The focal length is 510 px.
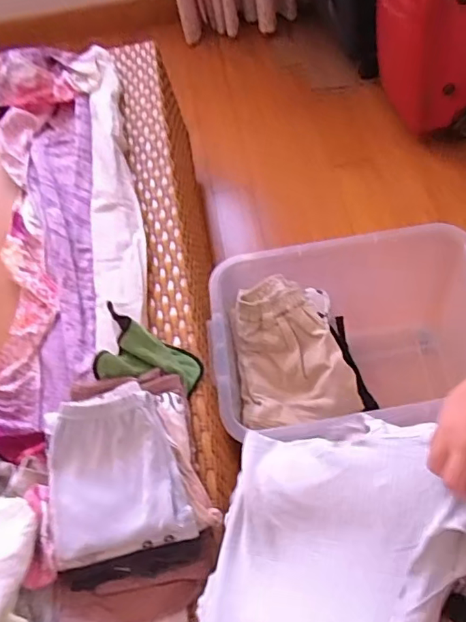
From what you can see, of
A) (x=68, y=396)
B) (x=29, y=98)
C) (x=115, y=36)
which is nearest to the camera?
(x=68, y=396)

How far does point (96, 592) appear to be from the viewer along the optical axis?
655 mm

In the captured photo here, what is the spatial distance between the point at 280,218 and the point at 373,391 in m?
0.76

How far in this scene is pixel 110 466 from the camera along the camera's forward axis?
0.67m

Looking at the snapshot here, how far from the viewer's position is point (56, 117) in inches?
51.28

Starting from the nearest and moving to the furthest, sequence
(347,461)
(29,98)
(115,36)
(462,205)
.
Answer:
1. (347,461)
2. (29,98)
3. (462,205)
4. (115,36)

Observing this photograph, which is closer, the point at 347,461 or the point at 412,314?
the point at 347,461

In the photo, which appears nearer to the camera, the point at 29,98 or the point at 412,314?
the point at 412,314

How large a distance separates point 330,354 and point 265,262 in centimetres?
25.5

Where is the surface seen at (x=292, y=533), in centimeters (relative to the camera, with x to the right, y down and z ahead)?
(6.6, 25.0, 54.3)

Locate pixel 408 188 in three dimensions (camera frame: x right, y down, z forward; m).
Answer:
(0.595, -0.405, 1.686)

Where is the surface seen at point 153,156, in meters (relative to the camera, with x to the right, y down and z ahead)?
(-0.162, -0.331, 1.217)

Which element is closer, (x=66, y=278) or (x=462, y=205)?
(x=66, y=278)

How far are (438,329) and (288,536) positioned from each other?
30.90 inches

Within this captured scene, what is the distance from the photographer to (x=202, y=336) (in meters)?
0.93

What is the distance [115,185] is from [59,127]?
30.2 cm

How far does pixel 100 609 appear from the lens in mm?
640

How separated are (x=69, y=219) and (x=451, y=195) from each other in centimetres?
118.1

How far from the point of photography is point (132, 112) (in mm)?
1317

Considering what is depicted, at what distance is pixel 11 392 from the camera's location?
0.89m

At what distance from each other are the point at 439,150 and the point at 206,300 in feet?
3.46

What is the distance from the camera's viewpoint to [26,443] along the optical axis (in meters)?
0.80

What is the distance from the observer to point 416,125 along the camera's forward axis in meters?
1.65
